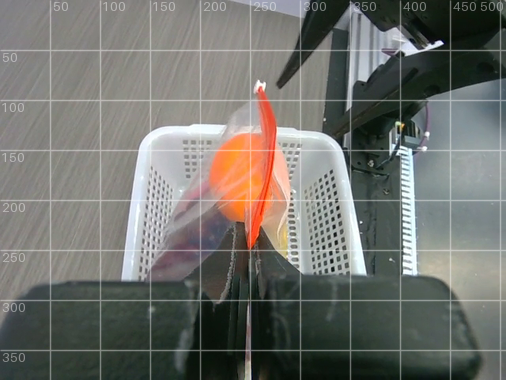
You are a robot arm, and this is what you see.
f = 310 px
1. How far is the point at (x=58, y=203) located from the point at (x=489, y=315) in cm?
around 66 cm
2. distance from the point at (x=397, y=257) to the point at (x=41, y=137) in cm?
around 59 cm
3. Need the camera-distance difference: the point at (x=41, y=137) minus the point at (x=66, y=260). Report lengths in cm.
around 7 cm
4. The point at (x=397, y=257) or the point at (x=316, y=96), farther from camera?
the point at (x=316, y=96)
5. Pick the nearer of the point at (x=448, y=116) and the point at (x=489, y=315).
the point at (x=489, y=315)
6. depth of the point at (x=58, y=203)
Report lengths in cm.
around 45 cm
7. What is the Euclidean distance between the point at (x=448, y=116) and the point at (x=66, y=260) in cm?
around 71 cm
